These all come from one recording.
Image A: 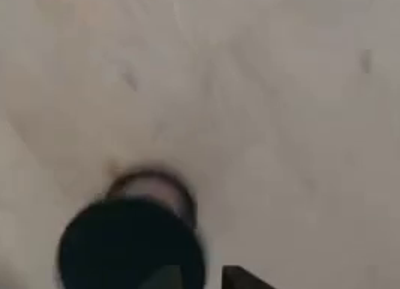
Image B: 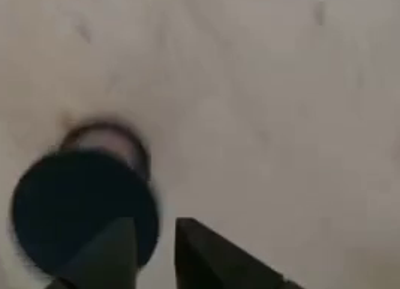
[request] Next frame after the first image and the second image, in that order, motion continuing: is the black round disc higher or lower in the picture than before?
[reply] higher
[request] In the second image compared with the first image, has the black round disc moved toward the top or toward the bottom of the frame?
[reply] toward the top
